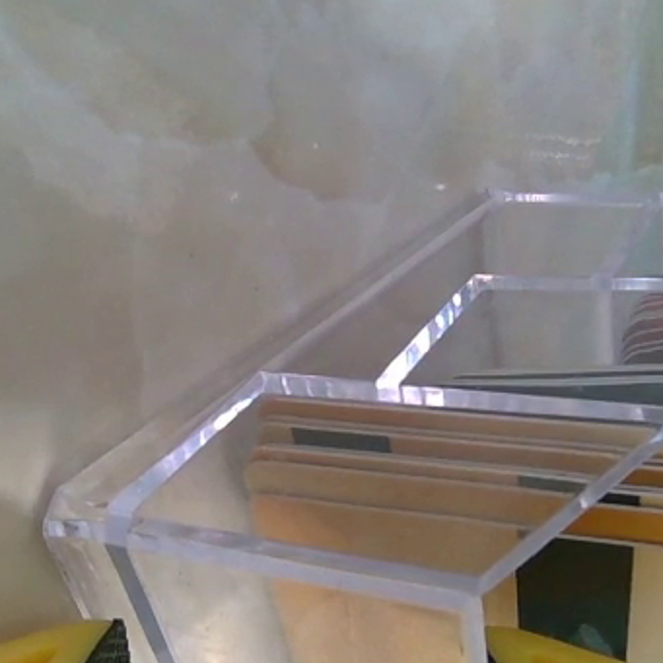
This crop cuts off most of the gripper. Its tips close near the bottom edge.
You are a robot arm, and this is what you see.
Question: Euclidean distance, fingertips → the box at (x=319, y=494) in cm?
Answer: 2.1 cm

